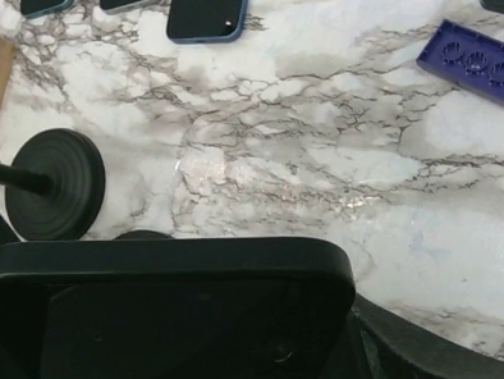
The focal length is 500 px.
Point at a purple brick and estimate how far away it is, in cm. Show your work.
Position in the image: (479, 62)
Endpoints: (465, 89), (489, 38)
Span in the image = √((489 − 465)² + (89 − 38)²) = 56 px
Actual span ≈ 3.6 cm
Depth = focal length × actual span ÷ span in the image = 500 × 3.6 ÷ 56 = 32.1 cm
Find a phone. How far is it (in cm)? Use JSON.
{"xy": [168, 293], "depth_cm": 8.8}
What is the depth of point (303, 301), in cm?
9.4
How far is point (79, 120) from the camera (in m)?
0.475
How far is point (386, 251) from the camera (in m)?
0.332
